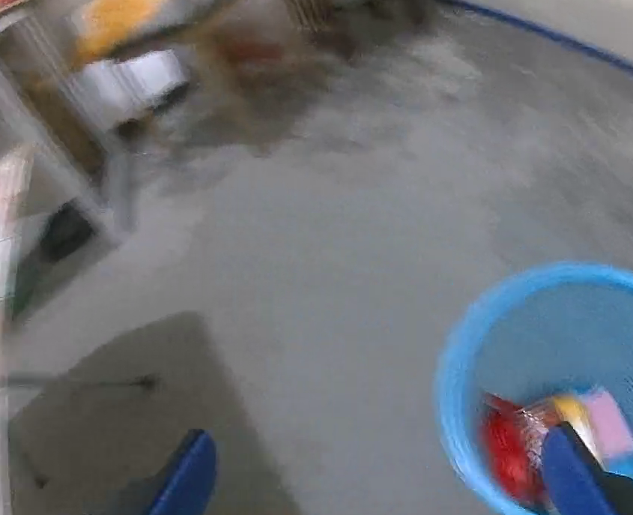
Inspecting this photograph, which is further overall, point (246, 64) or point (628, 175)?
point (246, 64)

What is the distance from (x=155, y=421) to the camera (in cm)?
75.6

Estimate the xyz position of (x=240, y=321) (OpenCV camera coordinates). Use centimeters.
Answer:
(-13.8, 11.2, 82.1)

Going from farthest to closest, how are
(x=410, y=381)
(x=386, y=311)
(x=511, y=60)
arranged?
1. (x=511, y=60)
2. (x=386, y=311)
3. (x=410, y=381)

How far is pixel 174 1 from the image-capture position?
1175mm

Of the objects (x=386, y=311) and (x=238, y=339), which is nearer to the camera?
(x=386, y=311)

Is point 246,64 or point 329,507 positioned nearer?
point 329,507

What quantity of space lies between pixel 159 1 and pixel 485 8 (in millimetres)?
1307

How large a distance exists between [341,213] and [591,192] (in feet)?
1.545

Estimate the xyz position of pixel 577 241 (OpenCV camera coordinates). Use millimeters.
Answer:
(409, -35, 648)

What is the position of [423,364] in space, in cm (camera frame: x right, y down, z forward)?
(15.0, 15.1, 62.6)

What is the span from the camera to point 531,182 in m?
0.763

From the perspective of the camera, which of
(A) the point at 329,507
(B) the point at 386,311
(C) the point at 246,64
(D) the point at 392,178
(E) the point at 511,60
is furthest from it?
(C) the point at 246,64

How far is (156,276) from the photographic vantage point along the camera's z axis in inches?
40.13

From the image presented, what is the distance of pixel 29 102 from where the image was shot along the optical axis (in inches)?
53.13

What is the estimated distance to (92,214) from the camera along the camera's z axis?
115.1 centimetres

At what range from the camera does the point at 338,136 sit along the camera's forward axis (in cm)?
108.0

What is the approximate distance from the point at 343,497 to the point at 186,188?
920 millimetres

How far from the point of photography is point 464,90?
102.6 cm

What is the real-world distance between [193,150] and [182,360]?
0.748 m

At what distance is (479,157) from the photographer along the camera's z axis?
0.851 meters

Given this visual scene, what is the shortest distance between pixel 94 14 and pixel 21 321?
4.496 feet

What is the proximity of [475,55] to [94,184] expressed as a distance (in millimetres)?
1267
